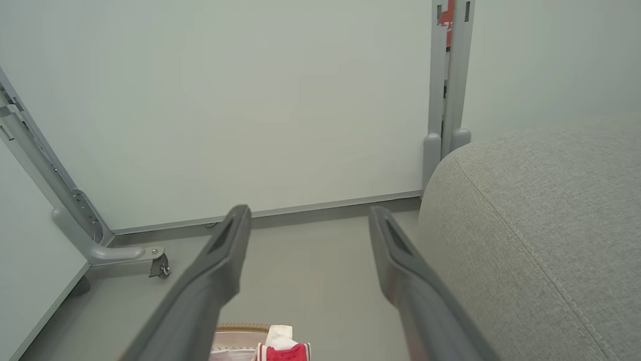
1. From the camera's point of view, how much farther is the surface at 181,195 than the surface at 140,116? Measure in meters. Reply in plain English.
0.110 m farther.
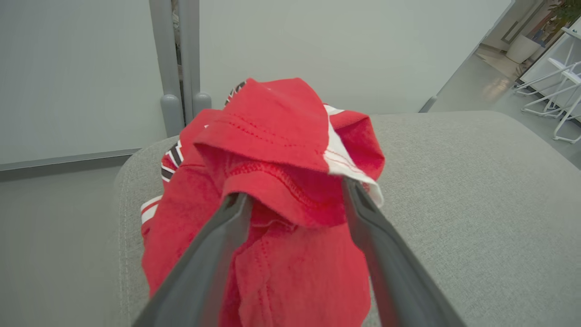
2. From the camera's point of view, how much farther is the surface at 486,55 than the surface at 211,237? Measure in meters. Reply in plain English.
3.109 m farther.
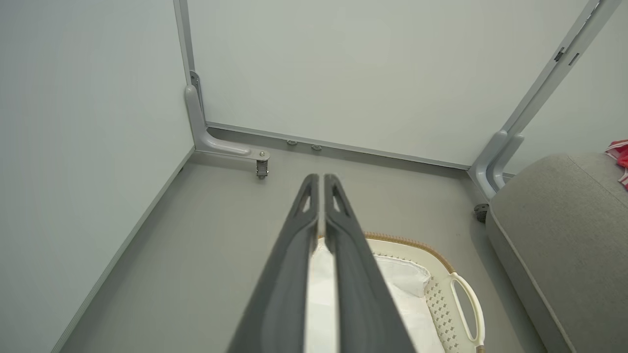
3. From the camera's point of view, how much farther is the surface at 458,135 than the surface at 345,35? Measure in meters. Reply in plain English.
0.177 m farther.
